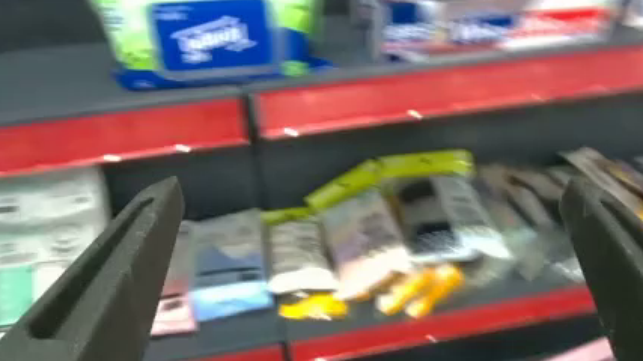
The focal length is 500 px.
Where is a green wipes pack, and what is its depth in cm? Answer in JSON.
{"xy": [207, 17], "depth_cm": 40.5}
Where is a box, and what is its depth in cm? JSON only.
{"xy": [505, 12], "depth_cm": 45.7}
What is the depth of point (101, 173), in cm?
80.0
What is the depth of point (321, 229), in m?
0.878
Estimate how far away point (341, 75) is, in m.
0.450
